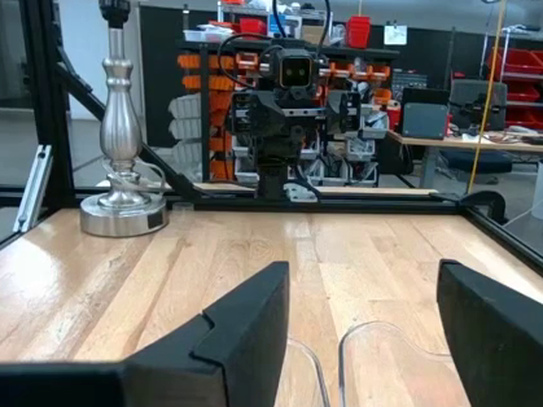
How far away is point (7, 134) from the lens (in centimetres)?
501.1

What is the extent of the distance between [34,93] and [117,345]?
18.49 inches

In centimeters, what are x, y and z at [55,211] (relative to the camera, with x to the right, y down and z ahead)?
(-34.7, 1.4, 72.0)

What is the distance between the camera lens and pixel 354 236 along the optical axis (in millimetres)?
639

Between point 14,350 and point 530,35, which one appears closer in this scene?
point 14,350

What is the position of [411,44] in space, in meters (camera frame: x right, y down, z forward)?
(1.538, -1.746, 4.432)

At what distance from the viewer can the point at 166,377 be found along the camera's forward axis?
0.043 m

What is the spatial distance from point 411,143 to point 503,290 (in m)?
2.196

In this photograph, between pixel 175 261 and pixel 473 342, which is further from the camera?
pixel 175 261

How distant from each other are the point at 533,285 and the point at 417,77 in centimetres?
396.8

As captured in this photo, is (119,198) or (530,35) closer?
(119,198)

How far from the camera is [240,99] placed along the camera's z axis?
58.0 centimetres

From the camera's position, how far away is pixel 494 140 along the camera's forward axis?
2.230 meters

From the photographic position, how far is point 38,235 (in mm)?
626

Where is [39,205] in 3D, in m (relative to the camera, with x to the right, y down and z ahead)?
(-0.346, 0.003, 0.672)

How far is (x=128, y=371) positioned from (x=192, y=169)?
2.820 metres

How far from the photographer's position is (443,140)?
2.134 m

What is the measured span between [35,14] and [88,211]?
295mm

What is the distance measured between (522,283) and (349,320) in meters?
0.255

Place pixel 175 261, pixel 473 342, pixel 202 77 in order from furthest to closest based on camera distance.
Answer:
pixel 202 77, pixel 175 261, pixel 473 342

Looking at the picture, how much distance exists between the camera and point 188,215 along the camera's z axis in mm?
712

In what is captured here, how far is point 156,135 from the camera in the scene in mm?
3739

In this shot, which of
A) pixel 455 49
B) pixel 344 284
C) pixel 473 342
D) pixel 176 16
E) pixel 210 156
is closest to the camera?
pixel 473 342
